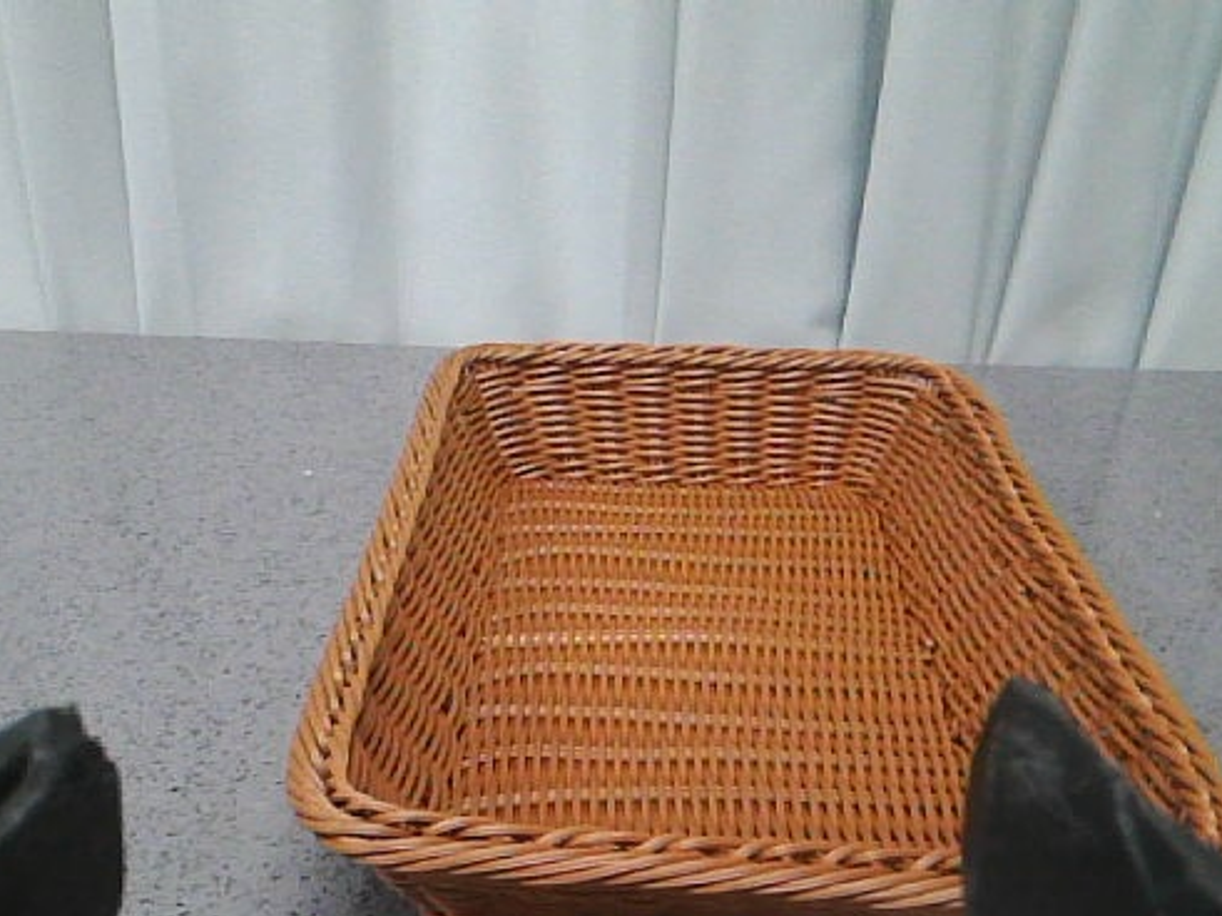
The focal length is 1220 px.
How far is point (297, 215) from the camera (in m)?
0.717
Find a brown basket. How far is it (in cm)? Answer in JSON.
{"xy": [747, 648], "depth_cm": 46.2}
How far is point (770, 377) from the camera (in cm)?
56.9
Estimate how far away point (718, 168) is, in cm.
69.8
